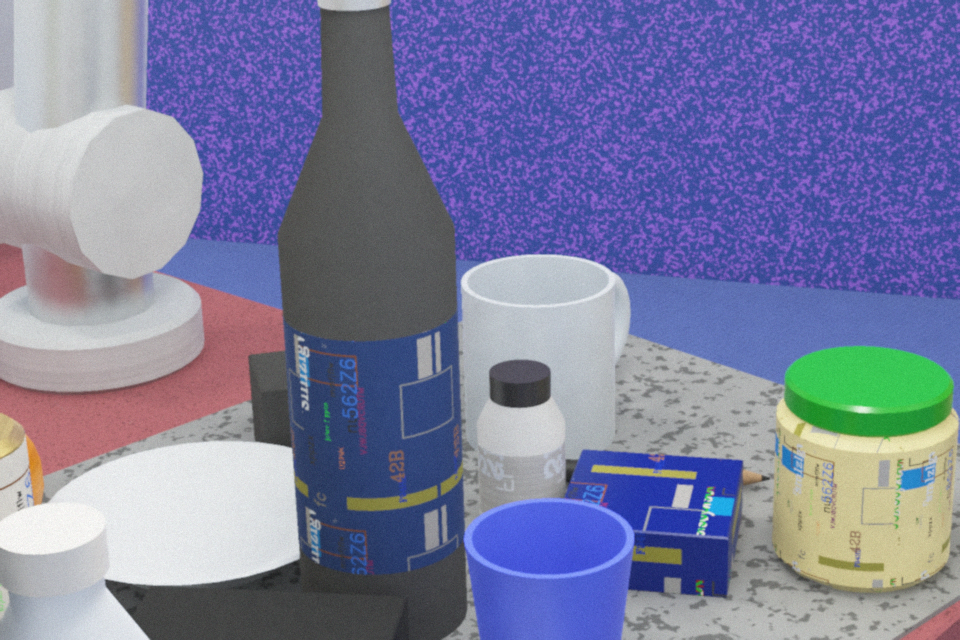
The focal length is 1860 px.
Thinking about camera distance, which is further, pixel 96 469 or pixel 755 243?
pixel 755 243

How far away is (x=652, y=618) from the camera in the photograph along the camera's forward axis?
85.0 cm

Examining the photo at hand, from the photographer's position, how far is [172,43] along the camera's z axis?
3.475 metres

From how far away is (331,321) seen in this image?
77.3 cm

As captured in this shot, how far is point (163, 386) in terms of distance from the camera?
3.695 feet

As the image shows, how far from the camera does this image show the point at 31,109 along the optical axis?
3.577 feet

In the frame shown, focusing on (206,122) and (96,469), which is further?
(206,122)

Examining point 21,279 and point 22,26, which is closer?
point 22,26

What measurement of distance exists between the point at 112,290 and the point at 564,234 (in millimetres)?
2282

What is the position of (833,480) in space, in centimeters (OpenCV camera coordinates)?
(16.1, 7.3, 84.5)

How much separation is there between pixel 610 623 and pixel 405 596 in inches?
4.91

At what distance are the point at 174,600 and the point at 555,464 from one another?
0.202 metres

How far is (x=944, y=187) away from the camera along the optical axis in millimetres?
3131

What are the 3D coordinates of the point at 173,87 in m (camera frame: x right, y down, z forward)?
(-0.579, -0.439, 3.507)

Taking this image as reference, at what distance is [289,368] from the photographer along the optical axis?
80.3 cm

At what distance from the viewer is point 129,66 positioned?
1.097 metres

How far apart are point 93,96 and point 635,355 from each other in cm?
36.1
